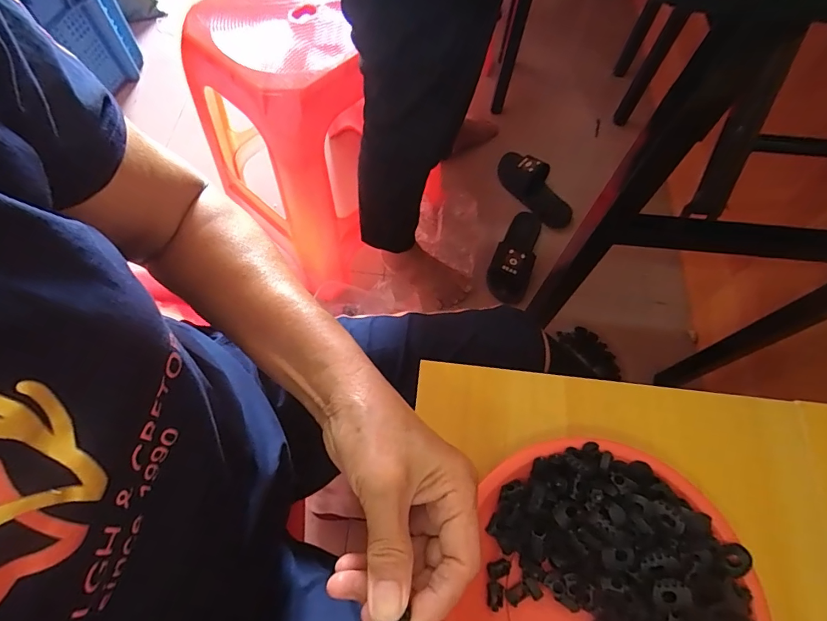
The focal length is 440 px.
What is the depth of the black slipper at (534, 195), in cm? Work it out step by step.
Opposite edges: (502, 155), (572, 218)
Physical size across the line of sight: about 23.0 cm
Size in the image = sqrt((572 - 502)^2 + (218 - 155)^2) = 94 px
Distance from the camera = focal length * physical size / size in the image = 440 * 23.0 / 94 = 107.7 cm
